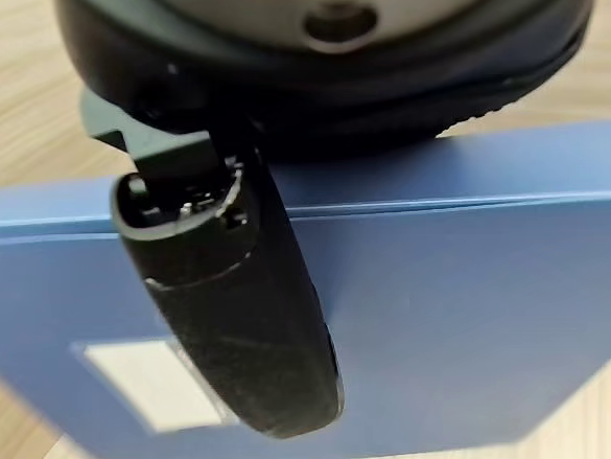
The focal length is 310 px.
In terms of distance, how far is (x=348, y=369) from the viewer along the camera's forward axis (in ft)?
0.414

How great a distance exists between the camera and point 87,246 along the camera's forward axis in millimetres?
83

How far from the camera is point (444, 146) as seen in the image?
0.084m

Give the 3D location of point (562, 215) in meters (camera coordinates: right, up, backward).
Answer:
(0.062, 0.003, -0.075)

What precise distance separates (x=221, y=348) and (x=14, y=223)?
67 mm

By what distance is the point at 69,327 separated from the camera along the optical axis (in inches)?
4.06

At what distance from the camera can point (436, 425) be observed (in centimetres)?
16.7

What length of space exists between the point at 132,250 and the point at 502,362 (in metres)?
0.139

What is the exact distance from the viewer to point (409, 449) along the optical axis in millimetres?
189

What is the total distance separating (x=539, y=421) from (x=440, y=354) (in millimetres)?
102

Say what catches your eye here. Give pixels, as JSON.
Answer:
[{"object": "blue folder", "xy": [446, 319]}]

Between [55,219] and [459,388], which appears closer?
[55,219]

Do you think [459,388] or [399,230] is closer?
[399,230]

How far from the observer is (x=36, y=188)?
0.100 metres

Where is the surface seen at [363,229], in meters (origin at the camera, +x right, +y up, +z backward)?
(0.014, 0.000, -0.077)

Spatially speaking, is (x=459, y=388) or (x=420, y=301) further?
(x=459, y=388)

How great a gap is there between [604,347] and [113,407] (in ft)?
0.661

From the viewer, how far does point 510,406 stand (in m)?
0.152
